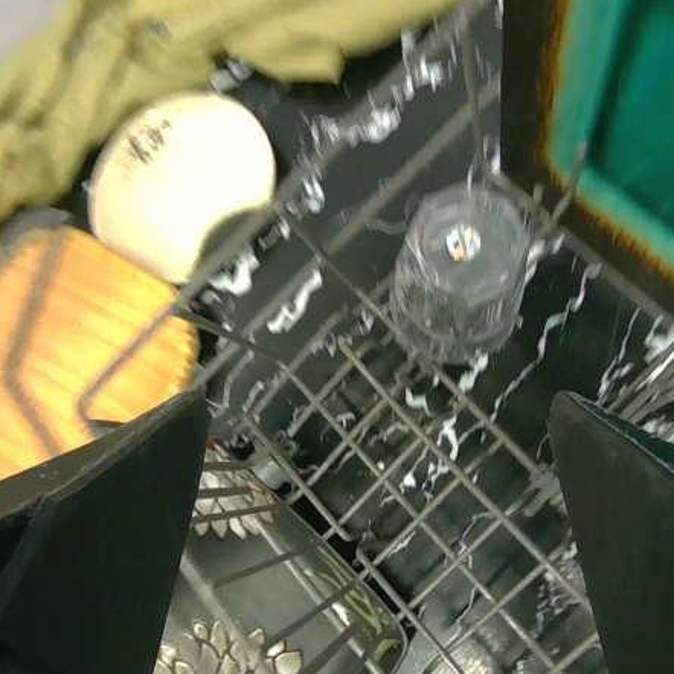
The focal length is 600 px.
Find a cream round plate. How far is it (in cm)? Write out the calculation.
Position in the image: (188, 165)
Edges: (107, 245), (250, 115)
Size in the image = √((250 - 107)² + (245 - 115)²) = 193 px
Real size ≈ 14.6 cm
Depth = focal length · real size / size in the image = 600 · 14.6 / 193 = 45.4 cm
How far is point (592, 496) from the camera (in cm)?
12.1
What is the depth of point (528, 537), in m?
0.348
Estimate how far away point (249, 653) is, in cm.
36.6
